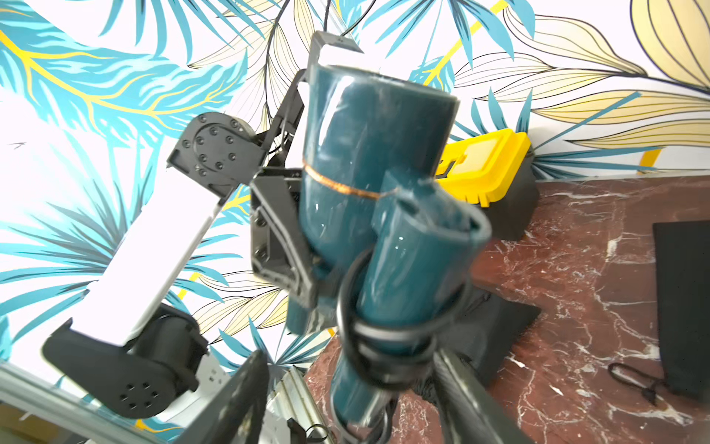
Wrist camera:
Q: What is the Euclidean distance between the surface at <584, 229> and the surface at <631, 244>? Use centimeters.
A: 6.7 cm
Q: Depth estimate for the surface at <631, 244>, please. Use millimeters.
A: 403 mm
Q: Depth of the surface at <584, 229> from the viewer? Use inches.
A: 18.3 in
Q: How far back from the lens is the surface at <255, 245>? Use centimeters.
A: 16.3 cm
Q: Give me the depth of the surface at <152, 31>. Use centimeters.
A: 51.8 cm
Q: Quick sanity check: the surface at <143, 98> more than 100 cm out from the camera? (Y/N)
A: N
